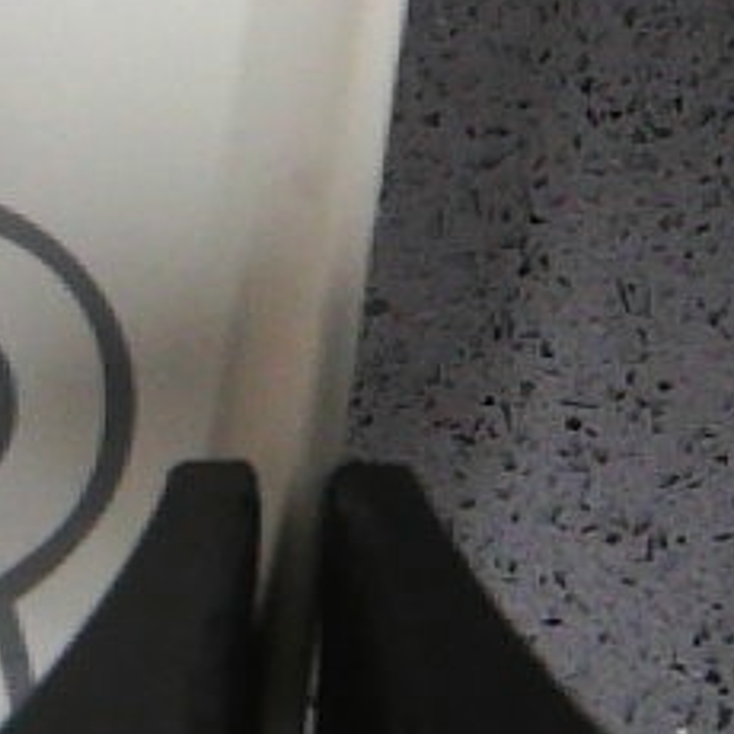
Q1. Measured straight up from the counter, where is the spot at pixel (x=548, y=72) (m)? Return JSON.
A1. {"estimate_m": 0.000}

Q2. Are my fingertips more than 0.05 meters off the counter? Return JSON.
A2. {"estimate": true}

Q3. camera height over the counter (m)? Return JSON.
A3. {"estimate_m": 0.221}

